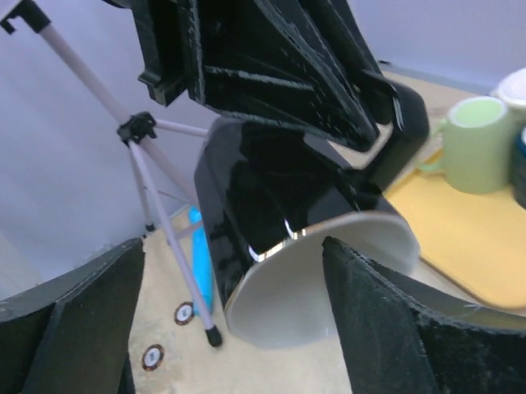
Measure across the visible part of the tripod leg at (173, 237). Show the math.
Physical span ≈ 30.5 cm
Edge pixels: (134, 143), (218, 345)
Span in pixels = sqrt((218 - 134)^2 + (345 - 143)^2) = 219 px
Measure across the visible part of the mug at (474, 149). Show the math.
Physical span ≈ 11.8 cm
Edge pixels: (456, 189), (499, 100)
Span in pixels = sqrt((499 - 456)^2 + (189 - 100)^2) = 99 px
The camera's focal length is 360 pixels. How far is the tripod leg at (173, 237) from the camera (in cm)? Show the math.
Distance from the camera = focal length * physical span / span in pixels = 360 * 30.5 / 219 = 50.1 cm
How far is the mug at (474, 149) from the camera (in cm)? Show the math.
Distance from the camera = focal length * physical span / span in pixels = 360 * 11.8 / 99 = 42.9 cm
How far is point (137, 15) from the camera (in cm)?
14.0
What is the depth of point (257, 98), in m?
0.16
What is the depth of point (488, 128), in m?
0.40
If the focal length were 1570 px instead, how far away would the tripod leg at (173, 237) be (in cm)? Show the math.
Distance from the camera = focal length * physical span / span in pixels = 1570 * 30.5 / 219 = 218.7 cm
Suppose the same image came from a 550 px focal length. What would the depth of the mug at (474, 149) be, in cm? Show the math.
Distance from the camera = focal length * physical span / span in pixels = 550 * 11.8 / 99 = 65.6 cm
